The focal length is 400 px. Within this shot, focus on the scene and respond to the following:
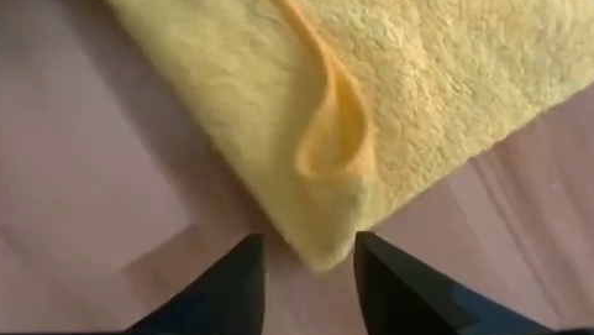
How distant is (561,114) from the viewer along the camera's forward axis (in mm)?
165

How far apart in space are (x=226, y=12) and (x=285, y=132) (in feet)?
0.157

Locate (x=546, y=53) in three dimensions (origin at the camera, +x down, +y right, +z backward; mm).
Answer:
(-44, 97, -163)

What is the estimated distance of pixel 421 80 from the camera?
154 millimetres

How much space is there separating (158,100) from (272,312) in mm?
90

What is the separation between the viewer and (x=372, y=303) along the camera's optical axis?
3.54 inches

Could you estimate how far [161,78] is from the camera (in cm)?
14.4

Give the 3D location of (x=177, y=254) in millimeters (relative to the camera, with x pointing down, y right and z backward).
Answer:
(32, -45, -146)

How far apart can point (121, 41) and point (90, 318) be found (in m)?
0.103

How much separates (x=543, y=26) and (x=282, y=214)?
0.125 m

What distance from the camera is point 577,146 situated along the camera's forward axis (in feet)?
0.546

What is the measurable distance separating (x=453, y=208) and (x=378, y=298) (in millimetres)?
87

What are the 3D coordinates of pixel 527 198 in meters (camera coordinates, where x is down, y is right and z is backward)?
(0.012, 0.092, -0.165)

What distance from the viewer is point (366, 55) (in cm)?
15.1

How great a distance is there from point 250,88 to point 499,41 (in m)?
0.098

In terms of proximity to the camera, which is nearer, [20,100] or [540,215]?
[20,100]

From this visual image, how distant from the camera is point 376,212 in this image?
0.501 feet

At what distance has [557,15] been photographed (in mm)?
162

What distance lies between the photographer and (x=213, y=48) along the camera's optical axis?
143mm
